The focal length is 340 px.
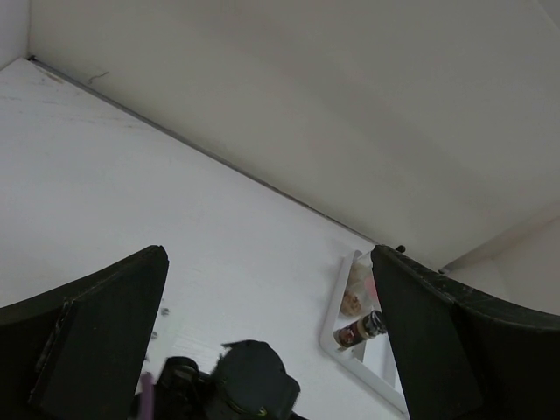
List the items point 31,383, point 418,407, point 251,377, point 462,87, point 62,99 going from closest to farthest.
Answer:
point 31,383 < point 418,407 < point 251,377 < point 62,99 < point 462,87

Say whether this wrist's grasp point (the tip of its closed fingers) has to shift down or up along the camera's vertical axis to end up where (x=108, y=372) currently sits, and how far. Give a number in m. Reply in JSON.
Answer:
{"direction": "down", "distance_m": 0.029}

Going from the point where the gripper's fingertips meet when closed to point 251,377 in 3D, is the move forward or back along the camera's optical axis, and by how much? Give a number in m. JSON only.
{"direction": "forward", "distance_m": 0.112}

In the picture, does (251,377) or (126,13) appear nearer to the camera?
(251,377)

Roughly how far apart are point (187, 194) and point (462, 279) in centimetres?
86.5

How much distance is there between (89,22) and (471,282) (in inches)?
44.07

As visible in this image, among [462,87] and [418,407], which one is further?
[462,87]

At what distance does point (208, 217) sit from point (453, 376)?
1.879ft

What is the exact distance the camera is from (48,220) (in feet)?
1.50

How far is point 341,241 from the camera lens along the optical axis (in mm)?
837

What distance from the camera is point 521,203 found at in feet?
2.77

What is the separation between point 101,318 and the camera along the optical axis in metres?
0.09

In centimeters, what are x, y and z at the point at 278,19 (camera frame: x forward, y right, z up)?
(54.4, -0.6, 31.3)

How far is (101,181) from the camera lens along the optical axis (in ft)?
1.76

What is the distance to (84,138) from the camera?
561 mm

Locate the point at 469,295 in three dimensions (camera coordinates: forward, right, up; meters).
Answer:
(0.089, 0.049, -0.021)

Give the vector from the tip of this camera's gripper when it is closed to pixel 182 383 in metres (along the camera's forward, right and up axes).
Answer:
(0.146, -0.081, -0.130)

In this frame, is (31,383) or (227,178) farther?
(227,178)

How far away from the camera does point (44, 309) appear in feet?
0.25

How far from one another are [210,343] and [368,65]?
52.7 cm

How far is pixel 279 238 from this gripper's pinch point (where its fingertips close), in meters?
0.56

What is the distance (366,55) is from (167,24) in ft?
1.10

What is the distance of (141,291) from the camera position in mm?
121

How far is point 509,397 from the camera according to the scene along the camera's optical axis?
6.7cm

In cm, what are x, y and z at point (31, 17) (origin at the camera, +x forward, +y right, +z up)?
(55.2, -40.8, 32.2)

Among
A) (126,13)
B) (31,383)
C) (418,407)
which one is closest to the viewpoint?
(31,383)

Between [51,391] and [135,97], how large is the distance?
674 millimetres
